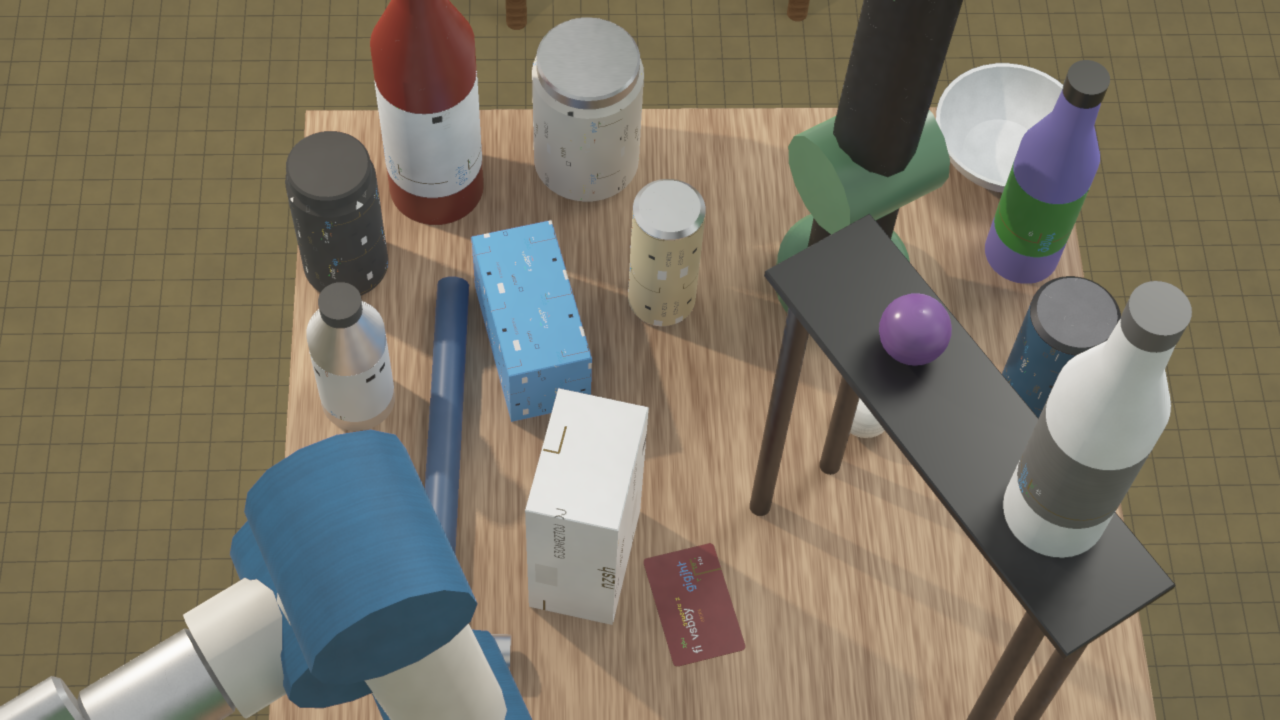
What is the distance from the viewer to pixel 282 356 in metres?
2.408

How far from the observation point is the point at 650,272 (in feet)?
4.849

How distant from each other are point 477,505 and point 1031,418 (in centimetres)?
46.3

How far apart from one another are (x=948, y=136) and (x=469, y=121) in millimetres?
403

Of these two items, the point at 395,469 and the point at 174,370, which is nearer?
the point at 395,469

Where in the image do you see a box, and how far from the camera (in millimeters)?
(585, 505), 1288 millimeters

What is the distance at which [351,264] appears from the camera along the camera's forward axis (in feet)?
4.929

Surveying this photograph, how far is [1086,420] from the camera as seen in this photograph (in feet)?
3.311

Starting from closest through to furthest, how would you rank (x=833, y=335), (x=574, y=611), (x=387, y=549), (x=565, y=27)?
(x=387, y=549) < (x=833, y=335) < (x=574, y=611) < (x=565, y=27)

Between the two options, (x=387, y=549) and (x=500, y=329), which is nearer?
(x=387, y=549)

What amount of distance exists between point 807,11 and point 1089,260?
1.683 feet

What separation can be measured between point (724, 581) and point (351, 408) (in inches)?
11.90

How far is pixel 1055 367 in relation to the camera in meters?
1.434

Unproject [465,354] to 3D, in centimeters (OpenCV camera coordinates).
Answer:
(-13.3, -0.4, 151.4)

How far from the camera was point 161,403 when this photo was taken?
7.779 ft

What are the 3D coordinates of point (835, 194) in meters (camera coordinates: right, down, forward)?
(0.137, -0.116, 1.391)

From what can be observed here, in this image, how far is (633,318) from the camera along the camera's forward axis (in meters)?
1.551

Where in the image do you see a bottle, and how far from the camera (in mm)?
(1049,181), 1457 mm

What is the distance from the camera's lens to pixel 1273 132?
2.621m
